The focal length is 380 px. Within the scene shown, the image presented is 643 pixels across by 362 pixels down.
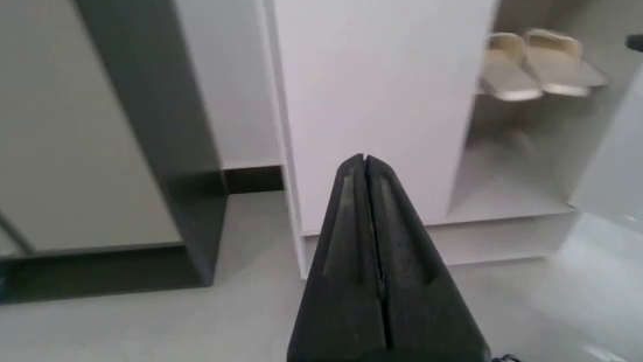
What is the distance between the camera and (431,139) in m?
0.513

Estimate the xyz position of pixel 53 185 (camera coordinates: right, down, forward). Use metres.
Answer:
(-0.359, 0.006, 0.519)

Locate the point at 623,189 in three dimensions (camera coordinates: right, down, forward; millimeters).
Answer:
(455, 13, 554)

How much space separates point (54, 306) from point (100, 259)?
0.354 feet

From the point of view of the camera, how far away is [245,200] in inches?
34.87

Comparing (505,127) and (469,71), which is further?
(505,127)

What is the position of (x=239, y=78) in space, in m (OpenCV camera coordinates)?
(-0.154, -0.194, 0.730)

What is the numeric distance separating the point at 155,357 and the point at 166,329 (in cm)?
4.8

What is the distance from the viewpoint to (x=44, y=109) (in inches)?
17.57

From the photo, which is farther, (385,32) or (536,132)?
(536,132)

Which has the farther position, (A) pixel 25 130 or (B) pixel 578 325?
(B) pixel 578 325

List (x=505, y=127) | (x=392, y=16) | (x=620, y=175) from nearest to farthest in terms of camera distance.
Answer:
(x=392, y=16) → (x=620, y=175) → (x=505, y=127)

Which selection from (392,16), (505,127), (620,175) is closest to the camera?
(392,16)

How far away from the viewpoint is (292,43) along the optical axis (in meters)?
0.415

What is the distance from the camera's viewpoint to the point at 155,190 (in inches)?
21.22

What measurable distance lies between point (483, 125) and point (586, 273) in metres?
0.346

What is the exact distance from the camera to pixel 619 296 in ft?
2.148

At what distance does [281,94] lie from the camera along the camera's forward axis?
45.4 cm

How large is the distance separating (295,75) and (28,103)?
11.99 inches

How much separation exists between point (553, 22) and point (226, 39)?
1.889ft

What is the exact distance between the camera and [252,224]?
0.828 metres

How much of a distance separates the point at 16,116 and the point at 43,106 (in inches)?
1.43

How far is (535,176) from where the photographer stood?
67.8 cm
